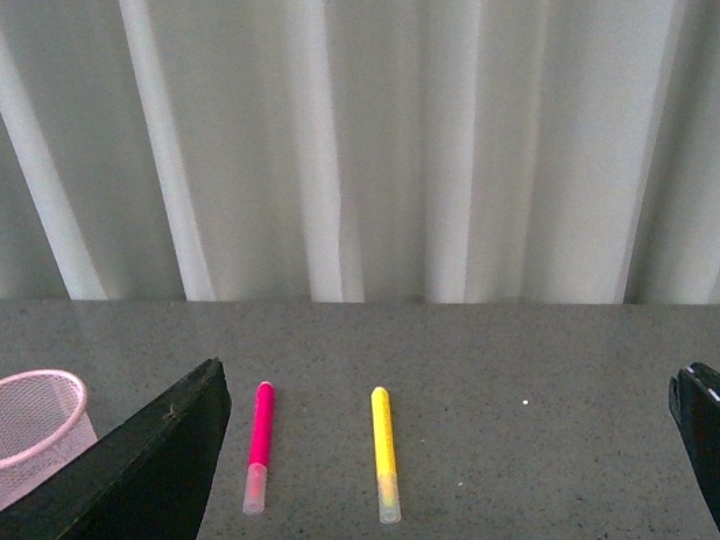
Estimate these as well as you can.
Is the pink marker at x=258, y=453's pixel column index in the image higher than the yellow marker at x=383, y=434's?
no
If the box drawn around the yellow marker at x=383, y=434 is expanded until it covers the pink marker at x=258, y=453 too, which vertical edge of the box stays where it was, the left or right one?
right
